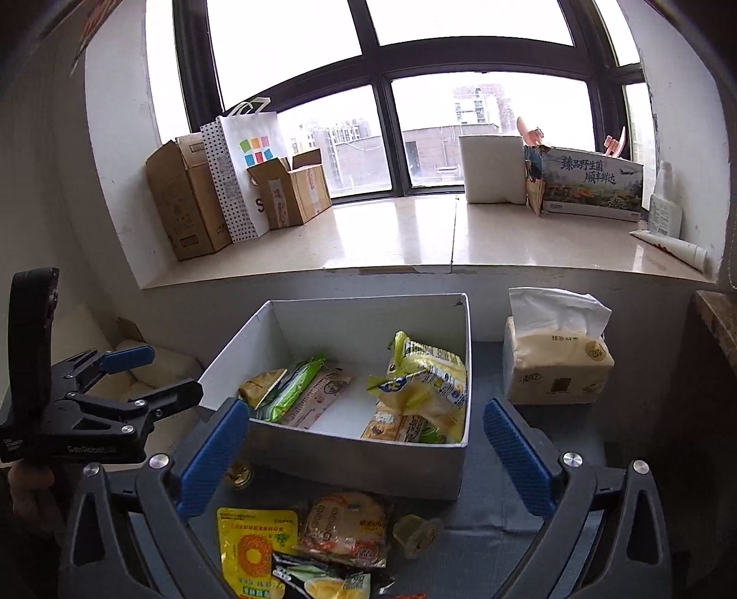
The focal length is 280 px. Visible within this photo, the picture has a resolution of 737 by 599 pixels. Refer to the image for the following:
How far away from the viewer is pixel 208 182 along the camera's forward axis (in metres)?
0.684

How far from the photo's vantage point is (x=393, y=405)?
0.810 ft

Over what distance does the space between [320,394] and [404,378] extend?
179 mm

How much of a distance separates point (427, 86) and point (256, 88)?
2.143ft

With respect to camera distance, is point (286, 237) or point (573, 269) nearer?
point (573, 269)

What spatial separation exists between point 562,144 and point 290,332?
95.6 centimetres

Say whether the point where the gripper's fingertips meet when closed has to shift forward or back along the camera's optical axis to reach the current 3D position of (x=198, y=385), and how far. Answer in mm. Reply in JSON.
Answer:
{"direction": "forward", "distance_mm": 32}

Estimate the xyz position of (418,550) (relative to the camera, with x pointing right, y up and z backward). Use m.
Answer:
(0.050, -0.210, -0.190)

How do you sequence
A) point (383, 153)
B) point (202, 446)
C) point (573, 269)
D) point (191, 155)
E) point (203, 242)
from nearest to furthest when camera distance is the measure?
point (202, 446) < point (573, 269) < point (191, 155) < point (203, 242) < point (383, 153)

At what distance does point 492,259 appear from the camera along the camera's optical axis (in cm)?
37.4

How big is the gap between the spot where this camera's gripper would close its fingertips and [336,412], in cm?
25.4

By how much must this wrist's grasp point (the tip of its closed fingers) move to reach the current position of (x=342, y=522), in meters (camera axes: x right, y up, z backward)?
(-0.021, -0.153, -0.085)

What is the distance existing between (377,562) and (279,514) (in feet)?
0.345

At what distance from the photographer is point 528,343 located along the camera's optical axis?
286 mm

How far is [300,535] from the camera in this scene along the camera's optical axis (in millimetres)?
203

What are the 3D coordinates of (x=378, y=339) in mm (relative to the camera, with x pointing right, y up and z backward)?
(21, -29, -397)

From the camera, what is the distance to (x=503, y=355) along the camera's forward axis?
0.369 meters

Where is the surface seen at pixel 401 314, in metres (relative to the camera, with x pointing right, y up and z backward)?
(0.050, 0.005, -0.365)

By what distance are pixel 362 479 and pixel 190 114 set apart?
1357 millimetres

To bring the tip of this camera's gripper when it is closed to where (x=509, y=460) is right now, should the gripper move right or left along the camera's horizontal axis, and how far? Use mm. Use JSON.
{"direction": "right", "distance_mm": 51}

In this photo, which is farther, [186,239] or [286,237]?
[186,239]

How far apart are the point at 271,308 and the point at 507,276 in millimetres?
352

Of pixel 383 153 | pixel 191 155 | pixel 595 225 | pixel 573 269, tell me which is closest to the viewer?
pixel 573 269

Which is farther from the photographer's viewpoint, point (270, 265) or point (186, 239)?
point (186, 239)

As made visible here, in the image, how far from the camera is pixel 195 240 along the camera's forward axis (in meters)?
0.757

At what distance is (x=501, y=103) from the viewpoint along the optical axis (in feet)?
1.986

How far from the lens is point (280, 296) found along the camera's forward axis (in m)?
0.518
